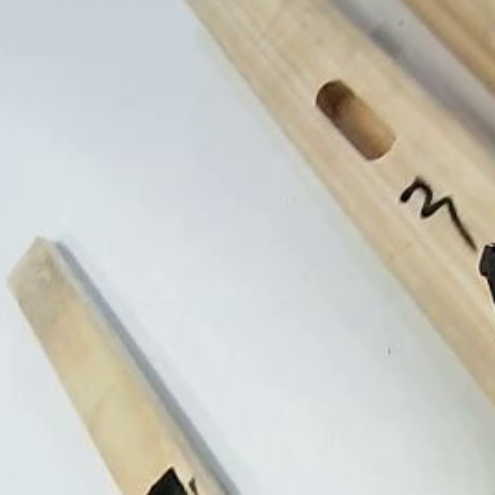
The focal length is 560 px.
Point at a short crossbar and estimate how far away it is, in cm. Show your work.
Position in the image: (120, 402)
Endpoints: (82, 416), (153, 377)
Size in the image = √((153 − 82)² + (416 − 377)²) = 81 px
True size ≈ 2.7 cm
Distance = focal length × true size ÷ size in the image = 560 × 2.7 ÷ 81 = 18.7 cm
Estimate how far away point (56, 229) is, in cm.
24.8
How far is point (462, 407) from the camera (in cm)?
14.0
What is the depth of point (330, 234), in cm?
17.6
